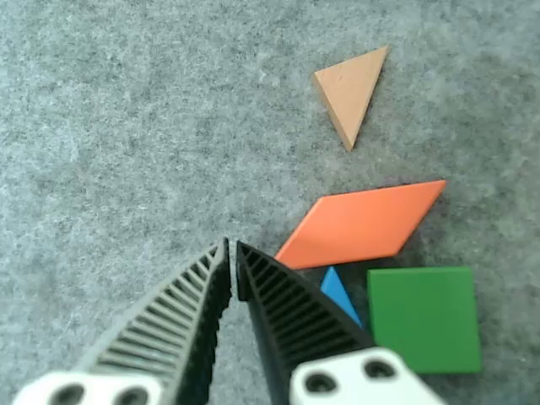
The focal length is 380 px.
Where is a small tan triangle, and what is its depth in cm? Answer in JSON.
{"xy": [346, 84], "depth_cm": 15.8}
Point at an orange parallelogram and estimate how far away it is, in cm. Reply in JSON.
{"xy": [360, 225], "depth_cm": 13.4}
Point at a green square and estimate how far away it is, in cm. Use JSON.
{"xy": [423, 308], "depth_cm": 13.4}
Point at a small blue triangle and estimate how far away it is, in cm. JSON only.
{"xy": [332, 287], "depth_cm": 13.1}
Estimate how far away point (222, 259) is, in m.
0.117
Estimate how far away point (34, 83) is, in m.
0.172
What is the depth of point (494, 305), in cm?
14.3
